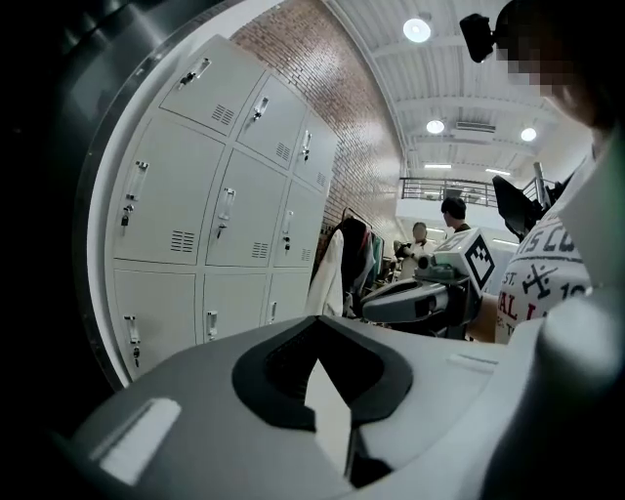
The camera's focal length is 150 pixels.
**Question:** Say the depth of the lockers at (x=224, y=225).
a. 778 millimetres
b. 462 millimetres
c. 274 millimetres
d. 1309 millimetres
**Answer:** b. 462 millimetres

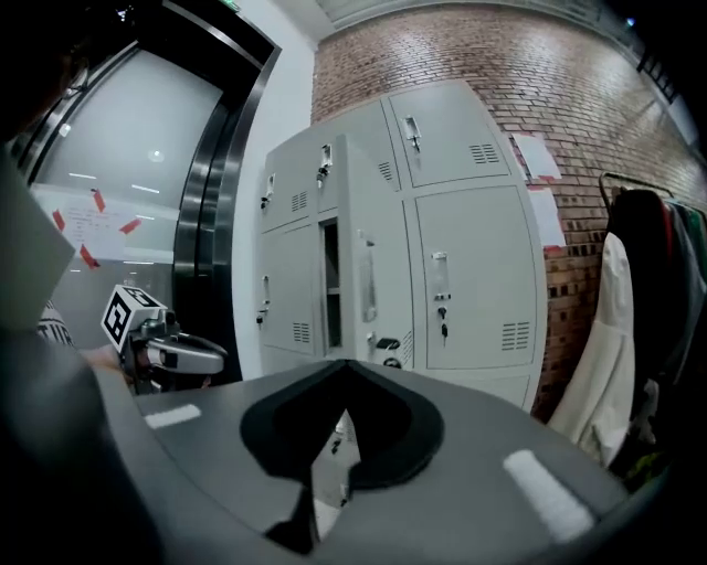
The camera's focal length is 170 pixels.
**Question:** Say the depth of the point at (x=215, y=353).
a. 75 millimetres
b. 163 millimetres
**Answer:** b. 163 millimetres

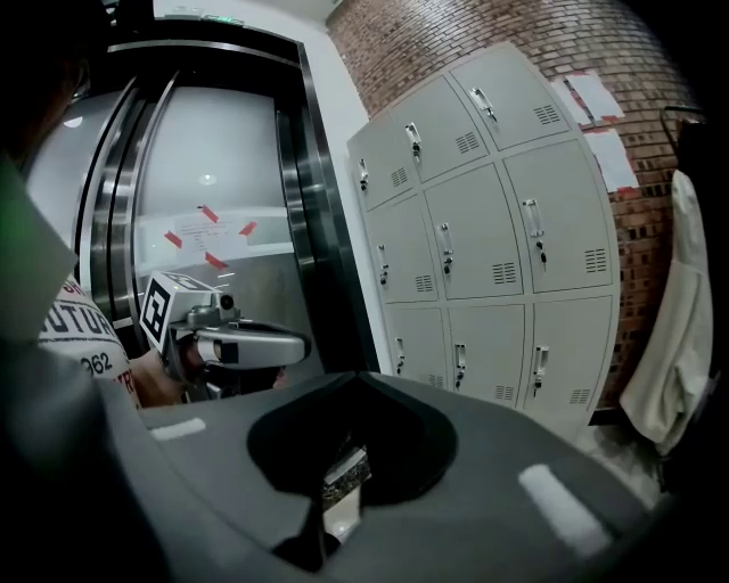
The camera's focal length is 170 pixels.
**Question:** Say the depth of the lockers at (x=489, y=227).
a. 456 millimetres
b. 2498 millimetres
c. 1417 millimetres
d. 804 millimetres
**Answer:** a. 456 millimetres

